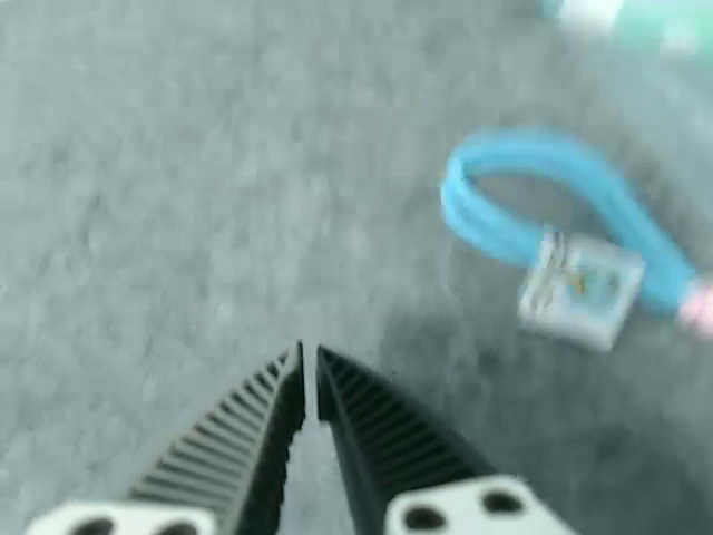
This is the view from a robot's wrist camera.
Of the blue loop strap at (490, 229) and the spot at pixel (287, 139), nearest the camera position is the blue loop strap at (490, 229).
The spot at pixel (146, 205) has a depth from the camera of 0.237 metres.
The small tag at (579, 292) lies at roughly 0.159 metres from the camera.
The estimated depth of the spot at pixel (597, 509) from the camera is 0.136 metres.
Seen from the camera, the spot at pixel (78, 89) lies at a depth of 0.293 metres.
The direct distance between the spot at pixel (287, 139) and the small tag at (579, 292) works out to 0.138 metres.
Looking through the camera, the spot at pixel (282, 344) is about 0.186 metres away.
